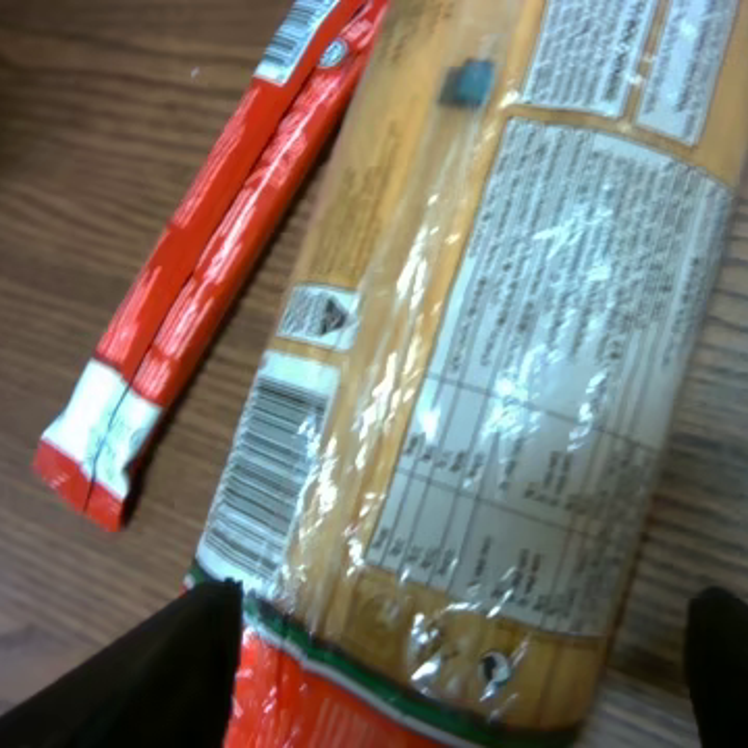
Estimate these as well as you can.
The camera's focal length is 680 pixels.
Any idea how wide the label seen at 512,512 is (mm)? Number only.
41

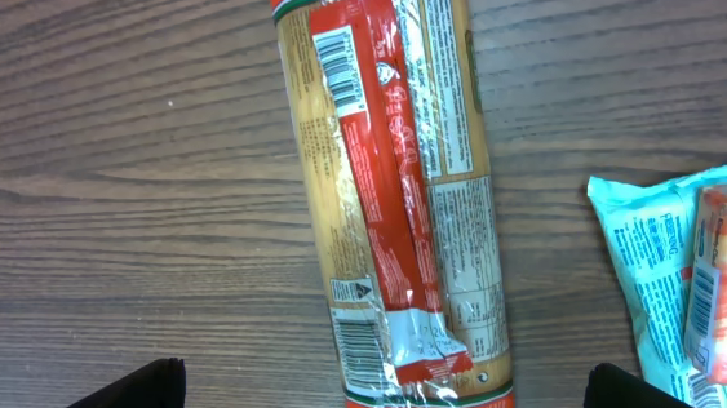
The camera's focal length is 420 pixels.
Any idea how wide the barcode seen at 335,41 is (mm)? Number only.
14

